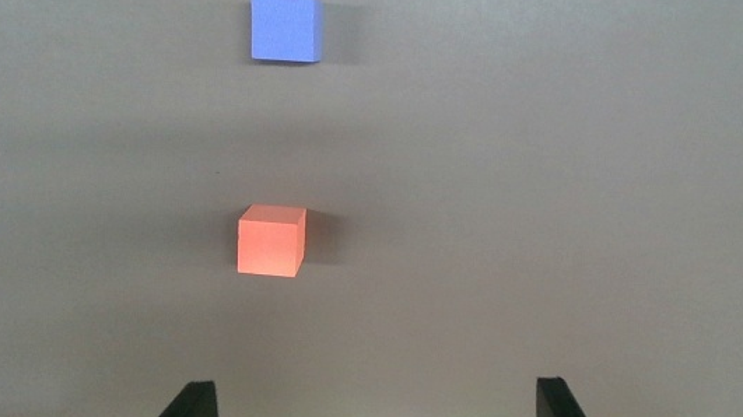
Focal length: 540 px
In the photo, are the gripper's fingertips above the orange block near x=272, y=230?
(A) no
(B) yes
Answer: (A)
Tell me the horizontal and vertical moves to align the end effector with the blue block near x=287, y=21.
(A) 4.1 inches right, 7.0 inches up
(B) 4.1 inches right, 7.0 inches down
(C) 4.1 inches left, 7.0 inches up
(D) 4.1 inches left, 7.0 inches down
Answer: (C)
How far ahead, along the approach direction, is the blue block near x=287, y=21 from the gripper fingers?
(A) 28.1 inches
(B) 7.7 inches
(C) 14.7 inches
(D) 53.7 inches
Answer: (C)
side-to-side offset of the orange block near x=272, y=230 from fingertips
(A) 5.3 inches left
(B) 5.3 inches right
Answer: (A)
